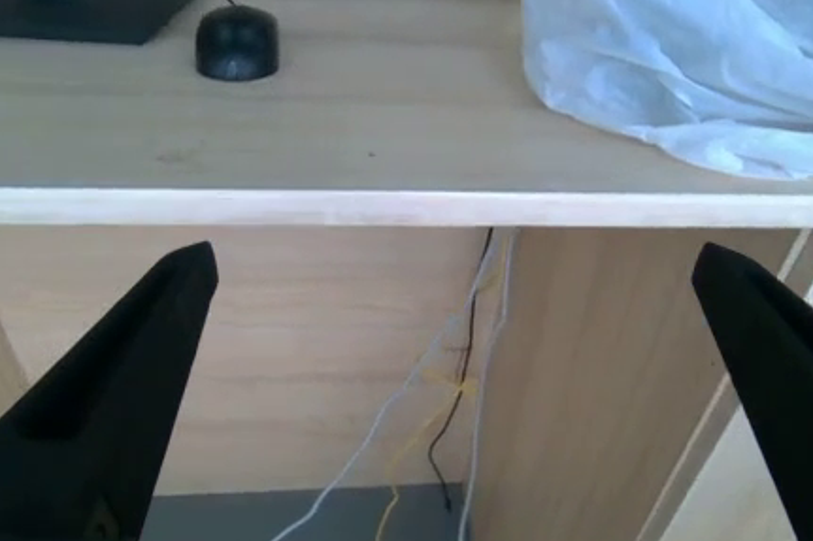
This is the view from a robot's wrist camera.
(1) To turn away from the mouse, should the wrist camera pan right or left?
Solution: Right.
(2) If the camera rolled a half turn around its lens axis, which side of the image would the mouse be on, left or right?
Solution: Right.
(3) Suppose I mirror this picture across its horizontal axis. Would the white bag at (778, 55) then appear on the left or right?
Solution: Right.
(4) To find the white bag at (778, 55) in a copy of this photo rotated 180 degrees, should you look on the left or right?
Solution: Left.
